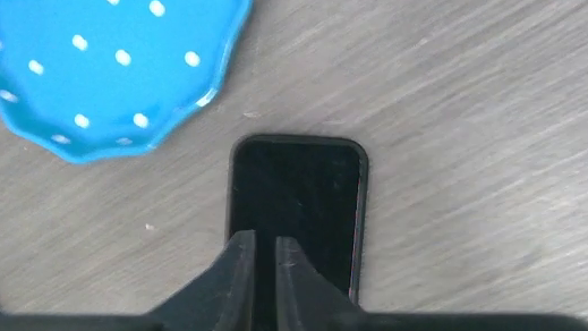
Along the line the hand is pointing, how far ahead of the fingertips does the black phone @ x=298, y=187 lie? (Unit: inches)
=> 2.8
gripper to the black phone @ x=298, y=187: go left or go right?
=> right
